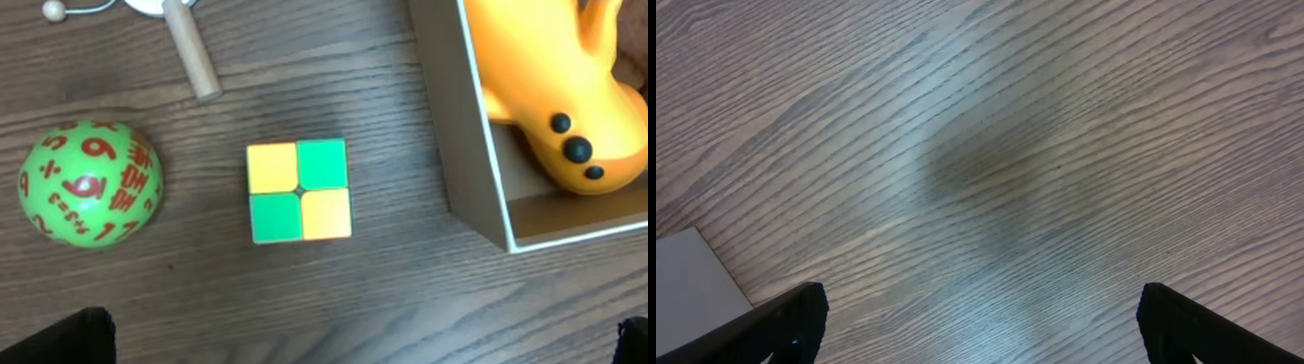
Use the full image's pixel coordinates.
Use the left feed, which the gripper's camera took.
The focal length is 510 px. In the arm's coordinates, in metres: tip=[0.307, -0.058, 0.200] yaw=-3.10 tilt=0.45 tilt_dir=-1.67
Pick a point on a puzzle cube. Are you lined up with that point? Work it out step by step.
Puzzle cube: at (299, 190)
Going straight down, the gripper lands at: (346, 216)
Error right in the image ≈ -0.023 m
Error up in the image ≈ 0.013 m
Image right, in the arm's axes = (cos(yaw), sin(yaw)) = (cos(-3.10), sin(-3.10)) = (-0.999, -0.042)
Image up, in the arm's axes = (-sin(yaw), cos(yaw)) = (0.042, -0.999)
Move = error right × image right + error up × image up = -0.023 × (-0.999, -0.042) + 0.013 × (0.042, -0.999) = (0.024, -0.012) m
Target = tip + move = (0.307, -0.058) + (0.024, -0.012) = (0.331, -0.070) m
Length of the move = √(0.024² + (-0.012)²) = 0.027 m
Lined up (within 0.02 m)? 0.027 ≥ 0.02, so no
